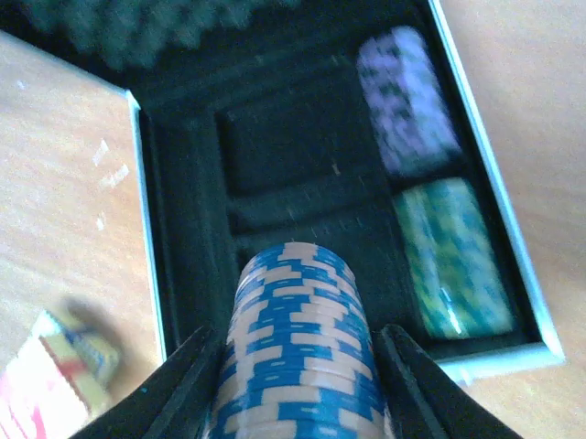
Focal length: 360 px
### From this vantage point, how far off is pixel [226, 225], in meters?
approximately 0.233 m

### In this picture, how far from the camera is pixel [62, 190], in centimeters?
approximately 29.9 cm

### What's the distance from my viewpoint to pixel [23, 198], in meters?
approximately 0.311 m

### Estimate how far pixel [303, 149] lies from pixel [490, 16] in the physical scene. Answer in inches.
approximately 5.7 in

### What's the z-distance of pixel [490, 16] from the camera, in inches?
approximately 8.8 in

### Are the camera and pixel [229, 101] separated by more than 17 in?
no

